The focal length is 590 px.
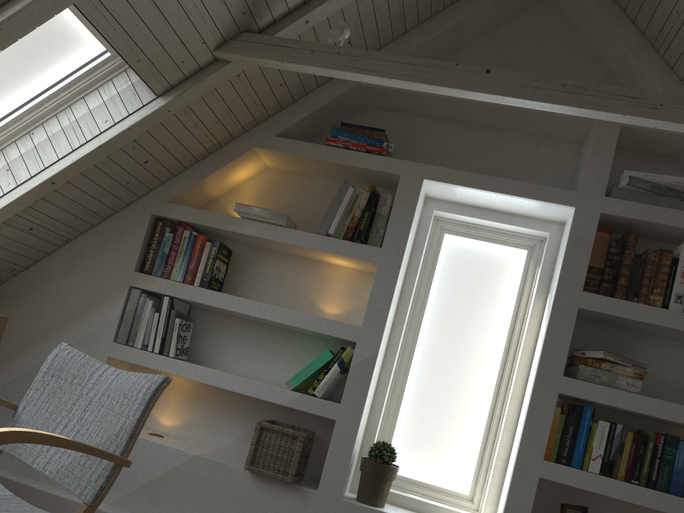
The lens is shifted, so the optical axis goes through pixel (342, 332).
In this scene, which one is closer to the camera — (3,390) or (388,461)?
(388,461)

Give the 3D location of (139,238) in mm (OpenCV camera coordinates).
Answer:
(-888, -414, 2582)

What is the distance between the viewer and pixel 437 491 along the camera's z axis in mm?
2518

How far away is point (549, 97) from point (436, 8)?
0.92 meters

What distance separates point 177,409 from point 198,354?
27 cm

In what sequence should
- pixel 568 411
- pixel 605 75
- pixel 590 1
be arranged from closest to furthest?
pixel 568 411 → pixel 590 1 → pixel 605 75

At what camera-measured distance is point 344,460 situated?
2300mm

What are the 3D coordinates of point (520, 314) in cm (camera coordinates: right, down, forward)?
(77, -8, 254)

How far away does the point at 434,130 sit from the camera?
2.63m

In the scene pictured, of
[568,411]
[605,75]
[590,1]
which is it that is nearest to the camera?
[568,411]

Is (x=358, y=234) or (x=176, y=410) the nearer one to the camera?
(x=358, y=234)

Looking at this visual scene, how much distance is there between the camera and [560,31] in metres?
2.59

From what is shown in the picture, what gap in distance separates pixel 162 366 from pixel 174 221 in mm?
656

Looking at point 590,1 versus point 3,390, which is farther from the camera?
point 3,390

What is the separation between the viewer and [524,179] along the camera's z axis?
2529 mm

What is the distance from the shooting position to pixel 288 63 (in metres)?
1.98

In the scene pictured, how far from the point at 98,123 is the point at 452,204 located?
4.75ft

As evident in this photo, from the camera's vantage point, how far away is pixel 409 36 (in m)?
2.49

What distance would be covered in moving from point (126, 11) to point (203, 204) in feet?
3.55

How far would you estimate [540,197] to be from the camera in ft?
7.56

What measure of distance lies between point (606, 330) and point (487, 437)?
653 millimetres

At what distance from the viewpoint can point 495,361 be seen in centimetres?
260

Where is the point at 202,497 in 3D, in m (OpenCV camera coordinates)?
(-0.57, 0.67, 2.38)
